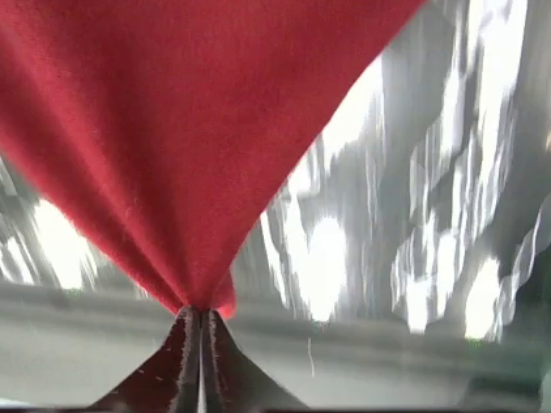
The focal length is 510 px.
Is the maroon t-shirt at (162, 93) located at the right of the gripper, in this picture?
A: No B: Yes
A
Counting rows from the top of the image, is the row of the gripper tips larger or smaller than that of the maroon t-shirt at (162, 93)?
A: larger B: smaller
A
